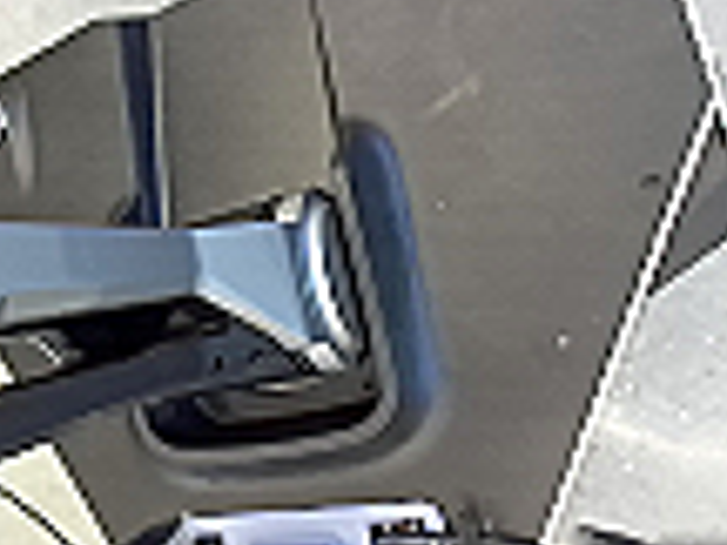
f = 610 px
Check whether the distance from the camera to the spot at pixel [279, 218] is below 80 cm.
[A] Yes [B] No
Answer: A
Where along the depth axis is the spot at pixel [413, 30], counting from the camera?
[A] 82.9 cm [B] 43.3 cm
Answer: B
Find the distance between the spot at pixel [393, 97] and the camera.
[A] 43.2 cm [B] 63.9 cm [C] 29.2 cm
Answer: A
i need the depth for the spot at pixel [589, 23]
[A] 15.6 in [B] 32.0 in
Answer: A
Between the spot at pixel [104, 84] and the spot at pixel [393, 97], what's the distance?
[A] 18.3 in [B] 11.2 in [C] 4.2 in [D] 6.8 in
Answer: B
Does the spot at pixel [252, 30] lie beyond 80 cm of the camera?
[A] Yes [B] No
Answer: B
